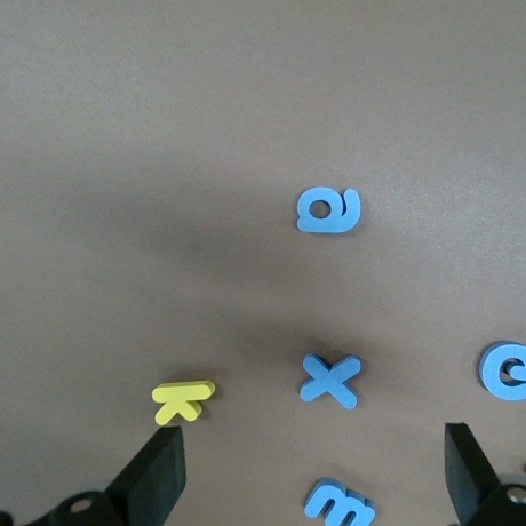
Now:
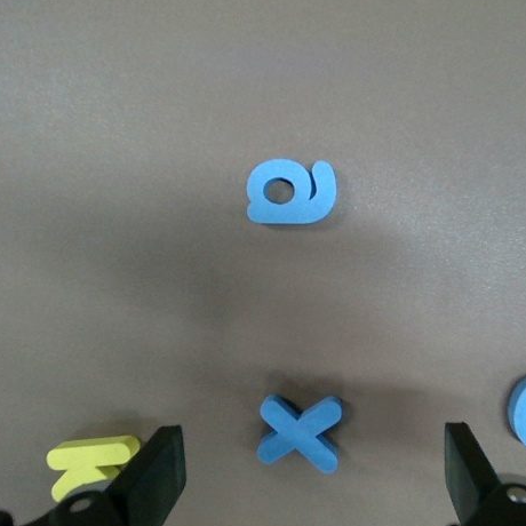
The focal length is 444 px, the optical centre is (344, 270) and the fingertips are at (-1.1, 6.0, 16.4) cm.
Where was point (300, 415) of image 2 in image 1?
[331, 368]
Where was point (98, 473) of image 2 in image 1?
[188, 407]
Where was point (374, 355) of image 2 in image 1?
[384, 326]
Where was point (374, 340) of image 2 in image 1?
[385, 316]
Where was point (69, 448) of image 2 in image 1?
[166, 388]
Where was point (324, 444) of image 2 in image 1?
[347, 388]
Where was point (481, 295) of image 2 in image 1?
[462, 285]
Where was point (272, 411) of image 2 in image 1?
[311, 364]
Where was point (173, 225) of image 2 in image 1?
[241, 232]
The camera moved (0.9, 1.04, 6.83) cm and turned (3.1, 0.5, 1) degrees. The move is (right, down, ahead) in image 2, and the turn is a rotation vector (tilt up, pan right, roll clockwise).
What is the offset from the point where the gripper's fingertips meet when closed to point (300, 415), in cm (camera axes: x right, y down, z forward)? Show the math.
Match in image 1: (331, 368)
Lens distortion: small
With the camera's turn undone = (331, 368) rotated by (-3.1, -0.5, -1) degrees = (329, 394)
Disparity in x = 329 - 300 = 29 px
Pixels from centre = 329 - 344 = -15 px
Depth = (focal length * move right - pixels from centre * move ahead) / disparity = (444 * 0.9 - (-15) * 6.83) / 29 = (399.6 - (-102.45)) / 29 = 502.05 / 29 = 17.3 cm
Right of the camera = (x - centre x) * depth / focal length = (300 - 344) * 17.3 / 444 = -1.7 cm
Down from the camera = (y - centre y) * depth / focal length = (415 - 270) * 17.3 / 444 = 5.6 cm
Offset = (right, down, depth) - fingertips = (-1.7, 5.6, 17.3) - (-1.1, 6.0, 16.4) = (-0.6, -0.4, 0.9) cm
Between the fingers? maybe
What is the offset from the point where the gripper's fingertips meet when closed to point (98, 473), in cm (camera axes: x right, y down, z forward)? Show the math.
Match in image 1: (188, 407)
Lens distortion: small
With the camera's turn undone = (188, 407) rotated by (-3.1, -0.5, -1) degrees = (183, 437)
Disparity in x = 183 - 98 = 85 px
Pixels from centre = 183 - 344 = -161 px
Depth = (focal length * move right - pixels from centre * move ahead) / disparity = (444 * 0.9 - (-161) * 6.83) / 85 = (399.6 - (-1099.63)) / 85 = 1499.23 / 85 = 17.6 cm
Right of the camera ~ -9.9 cm
Down from the camera ~ 8.2 cm
Offset = (right, down, depth) - fingertips = (-9.9, 8.2, 17.6) - (-1.1, 6.0, 16.4) = (-8.8, 2.2, 1.2) cm
Between the fingers? no
